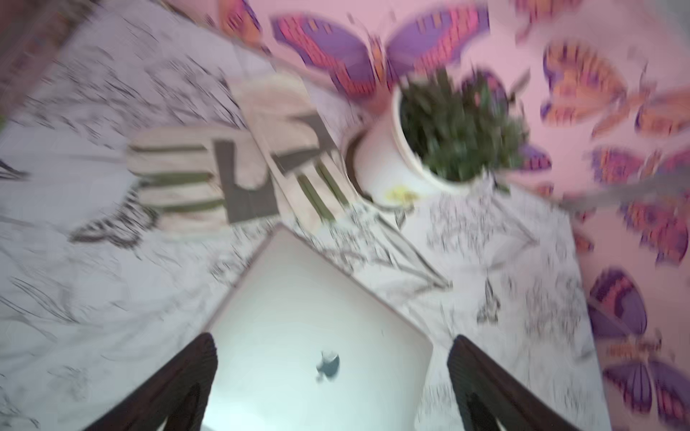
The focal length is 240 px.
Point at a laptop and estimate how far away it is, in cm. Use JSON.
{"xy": [299, 335], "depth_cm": 31.6}
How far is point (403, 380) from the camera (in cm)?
35.4
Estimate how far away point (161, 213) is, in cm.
28.9
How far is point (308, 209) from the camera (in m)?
0.356
